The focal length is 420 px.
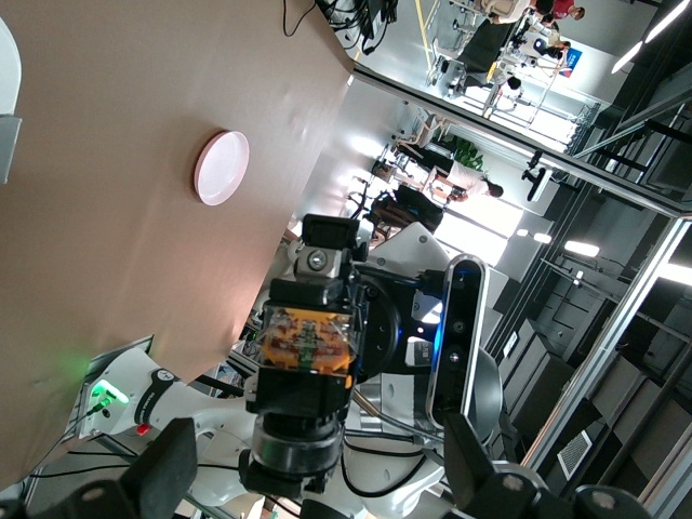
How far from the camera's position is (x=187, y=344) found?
1.235 metres

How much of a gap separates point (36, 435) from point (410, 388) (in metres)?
0.865

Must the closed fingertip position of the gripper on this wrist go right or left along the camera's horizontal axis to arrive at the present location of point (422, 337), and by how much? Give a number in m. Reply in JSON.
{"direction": "right", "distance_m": 0.059}

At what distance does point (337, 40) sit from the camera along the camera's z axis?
1248 millimetres

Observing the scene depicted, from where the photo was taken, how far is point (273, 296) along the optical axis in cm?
21.5

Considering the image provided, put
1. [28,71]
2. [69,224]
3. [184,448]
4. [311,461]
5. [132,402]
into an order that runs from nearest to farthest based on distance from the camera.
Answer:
[184,448] → [311,461] → [28,71] → [69,224] → [132,402]

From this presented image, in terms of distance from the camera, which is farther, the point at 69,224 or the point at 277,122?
the point at 277,122

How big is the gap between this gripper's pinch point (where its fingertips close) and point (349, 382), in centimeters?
5.1

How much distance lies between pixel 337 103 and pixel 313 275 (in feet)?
4.500

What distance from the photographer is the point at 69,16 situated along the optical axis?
0.518m

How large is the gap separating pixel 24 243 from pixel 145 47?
1.131 ft

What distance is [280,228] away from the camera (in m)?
1.519

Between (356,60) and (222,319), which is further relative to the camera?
(356,60)

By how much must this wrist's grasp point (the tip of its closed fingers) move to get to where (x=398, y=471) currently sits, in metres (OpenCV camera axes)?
(0.068, 0.181, 0.324)

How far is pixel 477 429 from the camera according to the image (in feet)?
1.132

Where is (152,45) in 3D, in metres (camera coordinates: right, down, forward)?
(-0.308, -0.343, 0.652)

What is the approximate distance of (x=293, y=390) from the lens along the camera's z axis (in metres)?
0.203

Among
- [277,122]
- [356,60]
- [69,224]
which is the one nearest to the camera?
[69,224]

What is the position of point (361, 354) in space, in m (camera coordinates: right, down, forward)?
(0.008, 0.057, 0.264)

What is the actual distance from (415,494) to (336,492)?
0.125 meters

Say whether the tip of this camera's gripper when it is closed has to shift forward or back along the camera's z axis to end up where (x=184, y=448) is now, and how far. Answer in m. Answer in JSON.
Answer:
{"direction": "back", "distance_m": 0.025}

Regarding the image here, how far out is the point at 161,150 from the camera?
77.4 cm

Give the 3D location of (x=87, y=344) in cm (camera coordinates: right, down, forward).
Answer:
(-52.1, 15.9, 82.4)

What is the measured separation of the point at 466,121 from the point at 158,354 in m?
1.202

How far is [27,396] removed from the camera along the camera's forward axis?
2.436 feet

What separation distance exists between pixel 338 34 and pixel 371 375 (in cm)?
123.2

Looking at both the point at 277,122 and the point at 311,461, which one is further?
the point at 277,122
